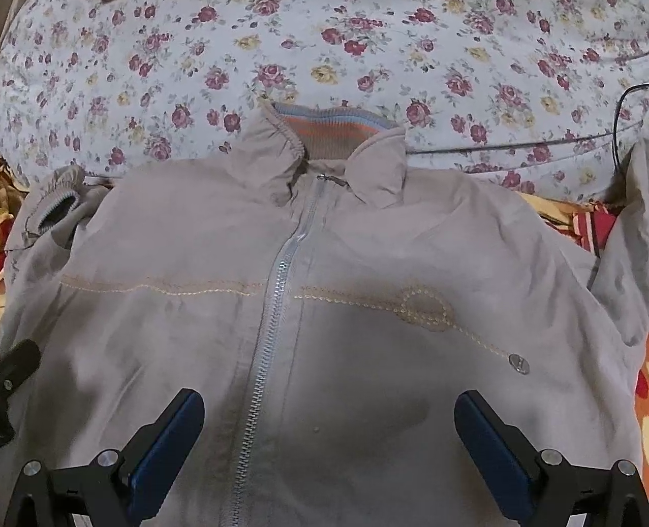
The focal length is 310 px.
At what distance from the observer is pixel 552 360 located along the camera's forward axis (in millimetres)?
140

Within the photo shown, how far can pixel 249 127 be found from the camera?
0.935 feet

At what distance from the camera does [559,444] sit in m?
0.10

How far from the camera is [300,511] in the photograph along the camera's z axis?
0.10 m

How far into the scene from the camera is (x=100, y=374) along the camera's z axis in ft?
0.43

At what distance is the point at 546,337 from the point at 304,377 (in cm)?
14.5

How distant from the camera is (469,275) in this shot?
0.628 ft

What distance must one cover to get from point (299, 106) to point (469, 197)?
0.589 feet

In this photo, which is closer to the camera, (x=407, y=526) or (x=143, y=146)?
(x=407, y=526)

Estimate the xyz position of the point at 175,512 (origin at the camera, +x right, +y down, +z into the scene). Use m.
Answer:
(-0.065, 0.103, 0.089)

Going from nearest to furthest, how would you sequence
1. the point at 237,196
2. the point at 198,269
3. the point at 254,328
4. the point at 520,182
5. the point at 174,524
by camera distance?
the point at 174,524
the point at 254,328
the point at 198,269
the point at 237,196
the point at 520,182

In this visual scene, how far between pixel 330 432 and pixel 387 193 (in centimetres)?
19.2

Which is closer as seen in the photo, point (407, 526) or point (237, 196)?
point (407, 526)

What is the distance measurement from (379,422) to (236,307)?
100mm

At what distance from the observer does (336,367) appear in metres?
0.14

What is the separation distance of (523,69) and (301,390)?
39.3cm

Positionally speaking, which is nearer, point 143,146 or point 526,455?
point 526,455

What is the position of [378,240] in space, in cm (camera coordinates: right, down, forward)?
(3.8, -1.6, 22.0)

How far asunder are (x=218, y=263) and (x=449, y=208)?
0.18 meters

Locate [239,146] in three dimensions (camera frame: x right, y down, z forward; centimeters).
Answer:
(-8.5, -11.9, 29.1)

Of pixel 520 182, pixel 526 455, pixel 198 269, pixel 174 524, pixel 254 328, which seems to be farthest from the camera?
pixel 520 182

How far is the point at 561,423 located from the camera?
0.369 ft

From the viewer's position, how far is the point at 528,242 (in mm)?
191
